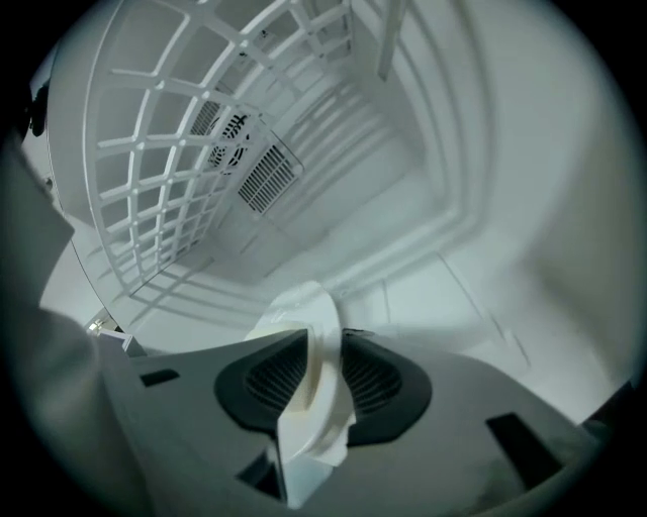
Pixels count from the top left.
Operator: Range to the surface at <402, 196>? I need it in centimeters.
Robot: roughly 15.2 cm
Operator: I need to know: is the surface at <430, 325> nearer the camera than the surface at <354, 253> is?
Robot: yes
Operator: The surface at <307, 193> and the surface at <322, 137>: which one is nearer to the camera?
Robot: the surface at <322, 137>
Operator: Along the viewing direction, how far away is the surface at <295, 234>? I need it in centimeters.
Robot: roughly 20.8 cm
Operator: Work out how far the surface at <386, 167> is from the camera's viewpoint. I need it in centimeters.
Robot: roughly 14.2 cm
